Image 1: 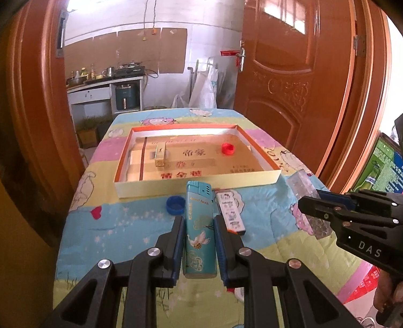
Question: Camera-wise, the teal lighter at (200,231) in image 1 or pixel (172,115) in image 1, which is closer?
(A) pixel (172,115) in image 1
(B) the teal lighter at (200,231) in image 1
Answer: B

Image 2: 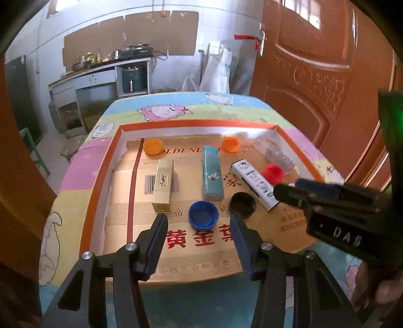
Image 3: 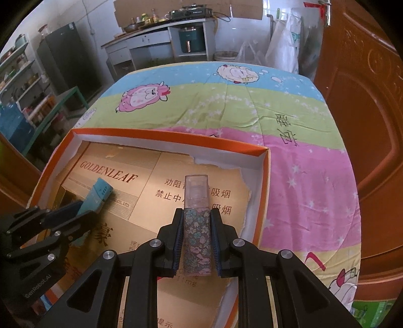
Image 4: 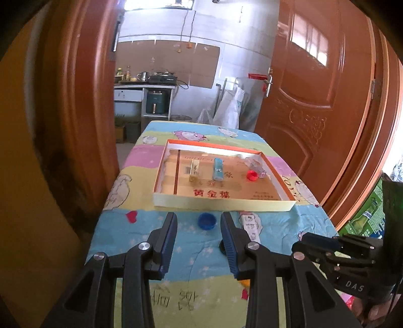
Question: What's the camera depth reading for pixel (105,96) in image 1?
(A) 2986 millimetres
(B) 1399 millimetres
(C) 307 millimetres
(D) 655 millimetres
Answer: B

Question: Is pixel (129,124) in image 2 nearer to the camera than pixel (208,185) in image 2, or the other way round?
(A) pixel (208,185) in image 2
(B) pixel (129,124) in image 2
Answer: A

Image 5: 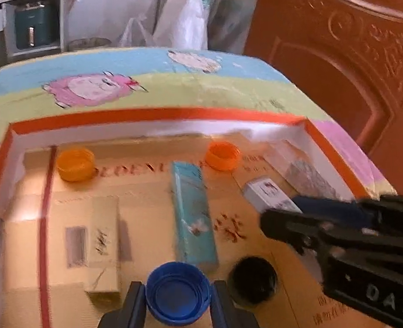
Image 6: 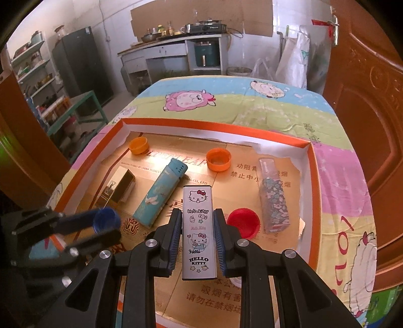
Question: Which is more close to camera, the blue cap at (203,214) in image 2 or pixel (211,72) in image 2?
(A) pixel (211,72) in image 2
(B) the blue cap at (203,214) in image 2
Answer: B

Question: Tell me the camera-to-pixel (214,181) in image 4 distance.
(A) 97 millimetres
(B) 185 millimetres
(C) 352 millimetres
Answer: C

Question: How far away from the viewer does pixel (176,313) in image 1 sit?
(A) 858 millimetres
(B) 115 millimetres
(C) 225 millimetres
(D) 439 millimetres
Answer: B

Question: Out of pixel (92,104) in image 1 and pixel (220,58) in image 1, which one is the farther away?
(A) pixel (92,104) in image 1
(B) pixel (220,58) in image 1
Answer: B

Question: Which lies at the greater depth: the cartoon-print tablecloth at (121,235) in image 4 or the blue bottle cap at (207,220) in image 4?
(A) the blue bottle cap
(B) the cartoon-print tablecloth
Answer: A

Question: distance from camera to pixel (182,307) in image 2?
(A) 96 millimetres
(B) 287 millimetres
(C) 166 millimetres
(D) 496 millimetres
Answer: A

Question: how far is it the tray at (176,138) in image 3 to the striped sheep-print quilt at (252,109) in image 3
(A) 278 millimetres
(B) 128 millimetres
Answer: B

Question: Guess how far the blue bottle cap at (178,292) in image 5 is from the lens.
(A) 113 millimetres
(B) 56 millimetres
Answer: A

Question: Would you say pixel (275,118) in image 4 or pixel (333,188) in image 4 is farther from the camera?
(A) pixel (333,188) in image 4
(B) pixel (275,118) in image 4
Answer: B

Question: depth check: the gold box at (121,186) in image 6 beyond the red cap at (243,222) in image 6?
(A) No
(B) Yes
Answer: B

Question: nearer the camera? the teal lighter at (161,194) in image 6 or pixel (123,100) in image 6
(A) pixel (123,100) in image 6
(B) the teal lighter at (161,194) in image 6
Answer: B

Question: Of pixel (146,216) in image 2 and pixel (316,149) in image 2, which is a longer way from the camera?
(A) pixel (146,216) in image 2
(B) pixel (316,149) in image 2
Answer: B

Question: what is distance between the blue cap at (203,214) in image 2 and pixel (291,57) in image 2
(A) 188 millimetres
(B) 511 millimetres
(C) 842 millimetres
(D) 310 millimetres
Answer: C

